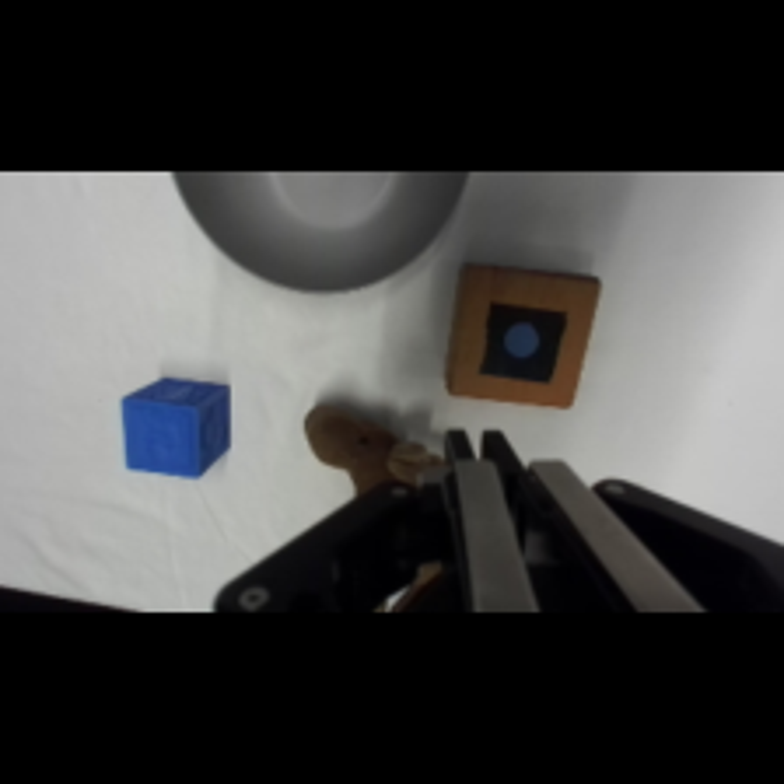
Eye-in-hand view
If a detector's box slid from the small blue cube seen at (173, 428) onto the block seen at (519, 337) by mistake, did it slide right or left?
right
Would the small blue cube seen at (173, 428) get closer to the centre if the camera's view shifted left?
yes
